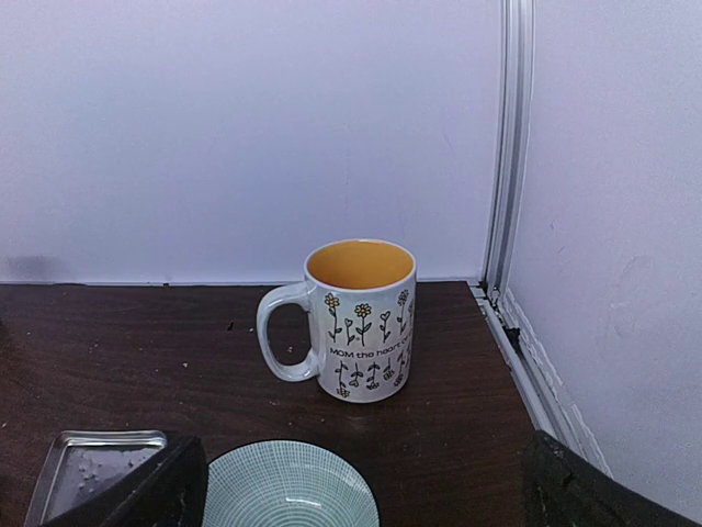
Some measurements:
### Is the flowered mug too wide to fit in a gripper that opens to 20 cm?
no

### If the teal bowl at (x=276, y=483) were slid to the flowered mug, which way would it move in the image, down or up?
up

